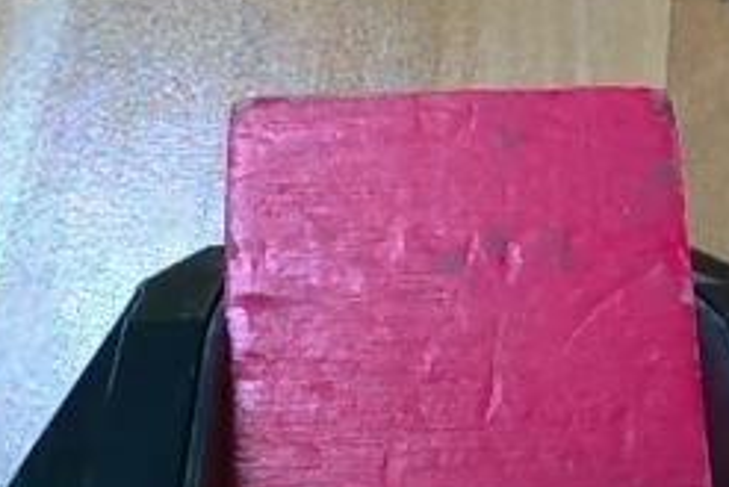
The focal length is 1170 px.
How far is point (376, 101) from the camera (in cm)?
11.4
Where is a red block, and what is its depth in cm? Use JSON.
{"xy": [458, 317], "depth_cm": 10.7}
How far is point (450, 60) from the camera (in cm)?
15.7
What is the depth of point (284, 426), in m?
0.10
